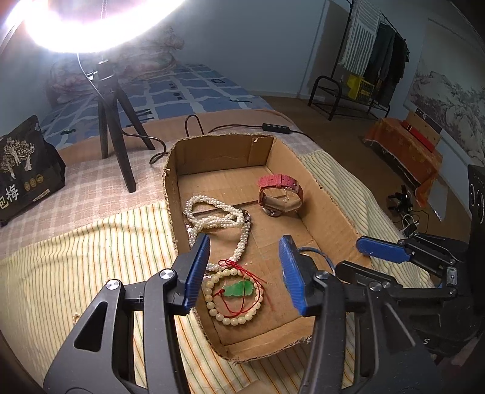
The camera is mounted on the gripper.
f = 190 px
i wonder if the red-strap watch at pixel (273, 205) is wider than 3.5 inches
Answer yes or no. no
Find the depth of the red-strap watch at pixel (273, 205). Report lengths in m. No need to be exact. 0.25 meters
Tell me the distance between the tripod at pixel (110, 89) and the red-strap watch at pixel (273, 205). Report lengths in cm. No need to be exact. 29 centimeters
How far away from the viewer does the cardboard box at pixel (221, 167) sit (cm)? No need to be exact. 30 centimeters
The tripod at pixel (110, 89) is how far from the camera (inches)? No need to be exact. 7 inches
